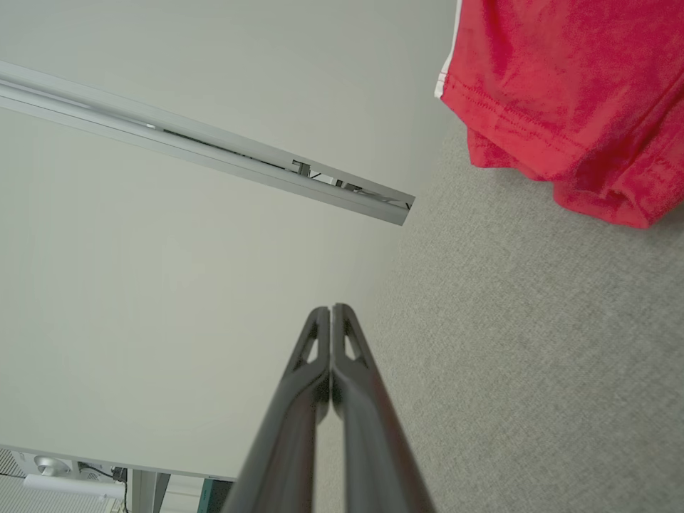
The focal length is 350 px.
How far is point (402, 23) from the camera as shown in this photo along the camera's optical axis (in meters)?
0.630

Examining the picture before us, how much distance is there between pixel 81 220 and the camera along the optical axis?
2.256 ft

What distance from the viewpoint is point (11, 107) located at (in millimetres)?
602

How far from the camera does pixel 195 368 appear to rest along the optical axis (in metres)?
0.832

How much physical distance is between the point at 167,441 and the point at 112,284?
0.462m

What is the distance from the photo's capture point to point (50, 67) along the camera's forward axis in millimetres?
594

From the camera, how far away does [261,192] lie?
72.6 cm

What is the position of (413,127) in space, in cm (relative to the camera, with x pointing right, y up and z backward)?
(13.7, 24.5, -69.6)

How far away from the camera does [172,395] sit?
2.770ft

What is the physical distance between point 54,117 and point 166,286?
368 mm

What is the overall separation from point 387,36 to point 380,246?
0.385 meters

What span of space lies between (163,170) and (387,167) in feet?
1.450

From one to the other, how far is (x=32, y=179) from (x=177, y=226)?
0.273 m

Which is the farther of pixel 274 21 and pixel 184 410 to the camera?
pixel 184 410

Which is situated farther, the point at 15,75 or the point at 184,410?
the point at 184,410

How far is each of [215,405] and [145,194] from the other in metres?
0.546

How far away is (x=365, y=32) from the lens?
63.3 centimetres

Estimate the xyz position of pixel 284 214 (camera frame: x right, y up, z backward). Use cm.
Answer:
(-12.1, 8.7, -74.2)

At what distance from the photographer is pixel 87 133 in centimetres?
63.7

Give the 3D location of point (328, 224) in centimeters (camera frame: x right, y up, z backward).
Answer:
(-3.0, 6.8, -75.5)
